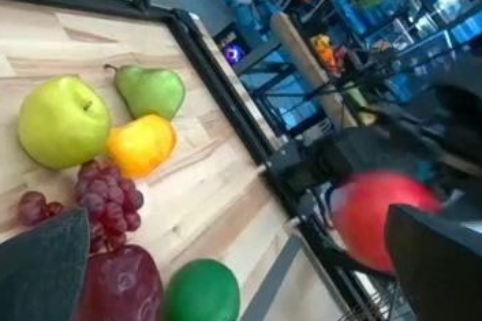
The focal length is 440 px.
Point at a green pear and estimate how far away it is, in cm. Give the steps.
Pixel: (152, 93)
Endpoints: (116, 90), (184, 93)
Size in the image = √((184 - 116)² + (93 - 90)²) = 68 px
Physical size ≈ 8.2 cm
Distance = focal length × physical size / size in the image = 440 × 8.2 / 68 = 53.1 cm
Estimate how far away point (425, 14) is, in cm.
404.9
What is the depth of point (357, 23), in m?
4.008
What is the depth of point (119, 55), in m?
0.596
